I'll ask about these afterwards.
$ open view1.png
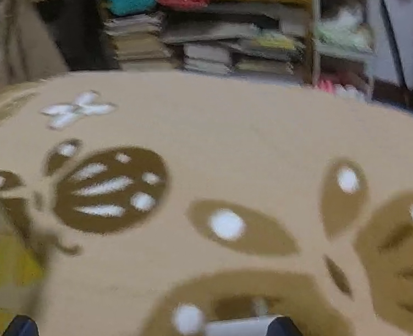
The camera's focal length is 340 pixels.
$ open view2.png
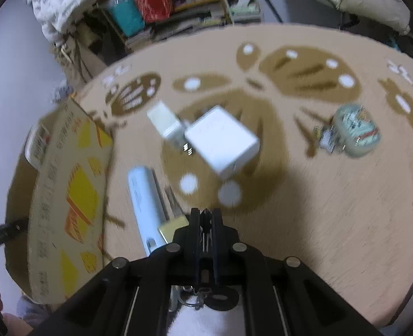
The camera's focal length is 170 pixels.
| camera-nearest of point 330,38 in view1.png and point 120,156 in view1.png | point 120,156 in view1.png |
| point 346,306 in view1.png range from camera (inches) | 8.4 |
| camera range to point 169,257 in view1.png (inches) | 10.0 |
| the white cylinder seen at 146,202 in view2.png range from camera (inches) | 6.6 |
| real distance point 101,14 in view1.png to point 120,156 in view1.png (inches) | 36.8 |
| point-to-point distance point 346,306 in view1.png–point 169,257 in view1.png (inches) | 5.5 |
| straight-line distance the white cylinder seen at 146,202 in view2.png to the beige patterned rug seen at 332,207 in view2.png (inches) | 7.3 |
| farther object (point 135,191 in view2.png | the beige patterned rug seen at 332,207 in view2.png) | point 135,191 in view2.png |
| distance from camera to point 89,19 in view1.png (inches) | 46.1 |
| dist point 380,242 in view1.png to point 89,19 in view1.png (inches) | 49.5 |
